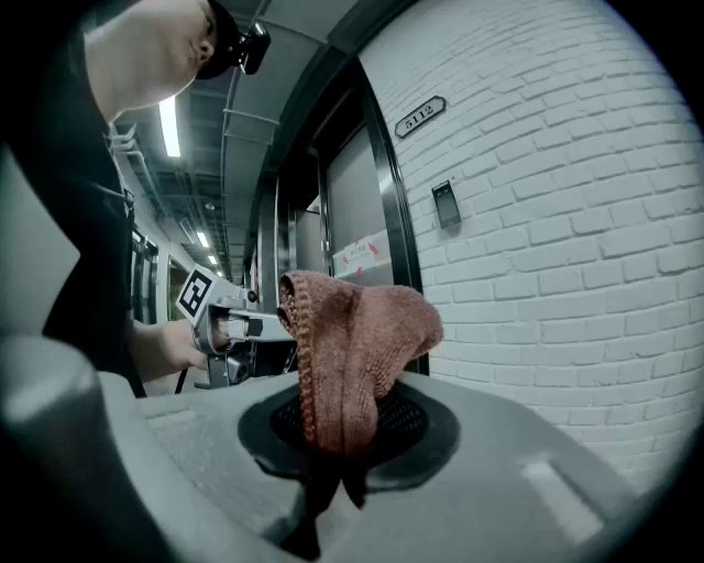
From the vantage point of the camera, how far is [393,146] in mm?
641

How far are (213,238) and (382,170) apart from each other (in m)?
5.622

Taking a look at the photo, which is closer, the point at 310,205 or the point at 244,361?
the point at 244,361

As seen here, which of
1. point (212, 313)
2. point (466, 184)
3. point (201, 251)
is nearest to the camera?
point (212, 313)

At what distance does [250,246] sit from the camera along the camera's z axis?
4.648 metres

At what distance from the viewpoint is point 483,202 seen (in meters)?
0.393

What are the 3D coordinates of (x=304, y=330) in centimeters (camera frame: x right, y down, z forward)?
(-2.0, 2.0, 6.5)

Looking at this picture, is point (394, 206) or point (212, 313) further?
point (394, 206)

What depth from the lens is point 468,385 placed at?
423mm

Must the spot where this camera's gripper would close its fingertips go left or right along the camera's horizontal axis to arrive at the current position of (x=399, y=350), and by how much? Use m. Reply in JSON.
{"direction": "right", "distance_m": 0.026}

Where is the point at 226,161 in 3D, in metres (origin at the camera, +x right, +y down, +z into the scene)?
(-1.854, -1.747, 1.754)

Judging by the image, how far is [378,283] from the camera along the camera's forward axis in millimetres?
1005

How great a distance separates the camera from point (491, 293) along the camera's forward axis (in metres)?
0.394

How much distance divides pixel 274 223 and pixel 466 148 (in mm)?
2705

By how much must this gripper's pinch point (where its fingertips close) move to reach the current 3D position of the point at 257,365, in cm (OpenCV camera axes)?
(-12.2, 6.2, 8.6)

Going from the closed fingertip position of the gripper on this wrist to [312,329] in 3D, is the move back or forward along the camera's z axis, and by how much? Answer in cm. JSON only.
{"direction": "back", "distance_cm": 4.0}

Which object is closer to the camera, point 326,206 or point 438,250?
point 438,250

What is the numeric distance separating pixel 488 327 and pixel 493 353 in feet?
0.266

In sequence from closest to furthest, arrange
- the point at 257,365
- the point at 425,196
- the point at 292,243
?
the point at 257,365, the point at 425,196, the point at 292,243

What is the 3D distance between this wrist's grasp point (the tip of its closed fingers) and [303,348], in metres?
0.053

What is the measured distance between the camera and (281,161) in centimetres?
232.9

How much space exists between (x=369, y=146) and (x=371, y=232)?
673mm

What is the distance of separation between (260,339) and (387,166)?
0.769 m

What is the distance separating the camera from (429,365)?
546mm

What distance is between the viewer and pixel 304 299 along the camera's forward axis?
0.070 metres

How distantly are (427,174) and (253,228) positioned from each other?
4.551 meters

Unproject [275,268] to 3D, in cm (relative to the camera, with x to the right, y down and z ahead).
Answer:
(-113.4, -17.2, 229.4)
